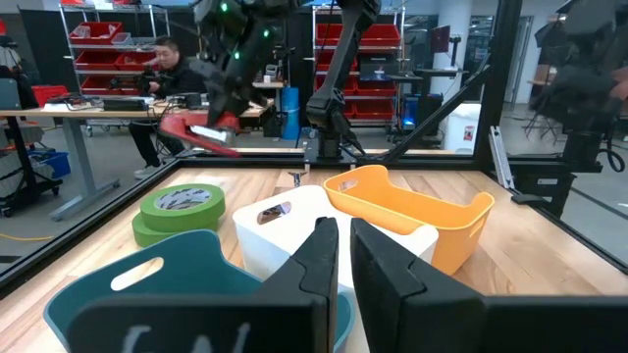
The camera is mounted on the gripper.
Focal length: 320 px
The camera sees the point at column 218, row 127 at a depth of 23 inches.
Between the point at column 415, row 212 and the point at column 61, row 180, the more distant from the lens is the point at column 61, row 180.
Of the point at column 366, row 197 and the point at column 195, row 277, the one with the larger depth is the point at column 366, row 197.
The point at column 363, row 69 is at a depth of 153 inches.
